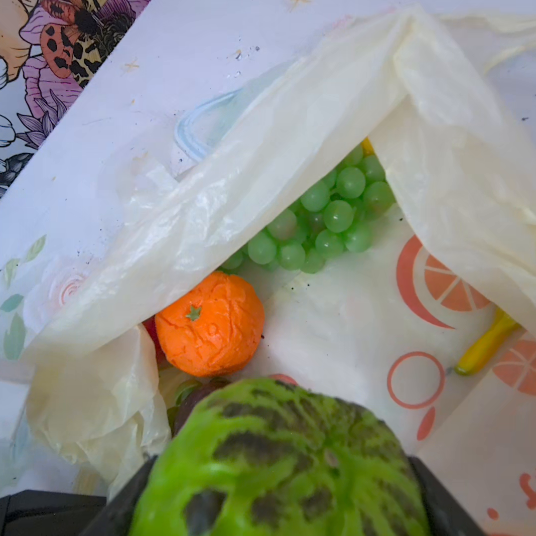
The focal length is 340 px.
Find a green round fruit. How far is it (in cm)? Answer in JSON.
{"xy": [282, 481], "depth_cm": 6.4}
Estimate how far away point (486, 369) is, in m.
0.191
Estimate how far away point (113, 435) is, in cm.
17.5
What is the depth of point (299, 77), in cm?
13.0
